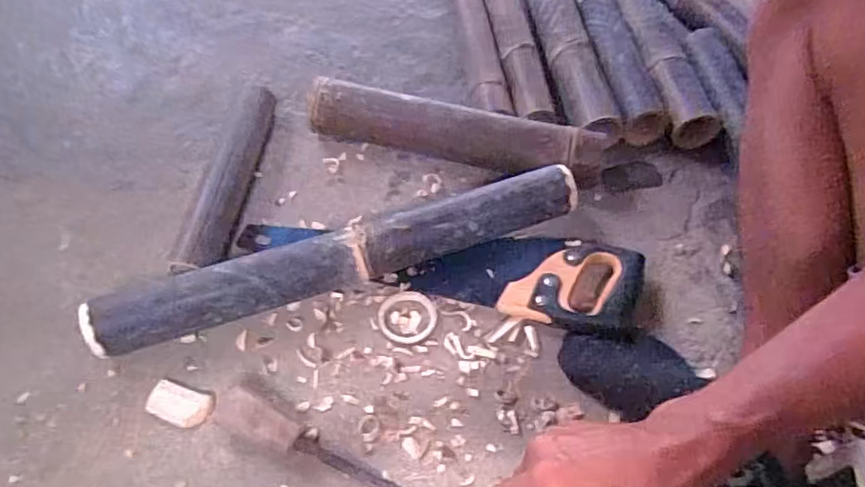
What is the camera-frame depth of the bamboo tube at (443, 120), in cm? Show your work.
Edge pixels: (308, 103), (604, 162)
Actual size across the view ~ 38.7 cm
Apparent size = sqrt((604 - 308)**2 + (162 - 103)**2) = 302 px
Focal length ~ 600 px
Distance from the camera = focal length * actual size / apparent size = 600 * 38.7 / 302 = 76.9 cm
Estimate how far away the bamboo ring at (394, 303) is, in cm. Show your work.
Edge pixels: (376, 318), (437, 318)
Actual size across the view ~ 6.8 cm
Apparent size = 437 - 376 = 61 px
Distance from the camera = focal length * actual size / apparent size = 600 * 6.8 / 61 = 66.9 cm
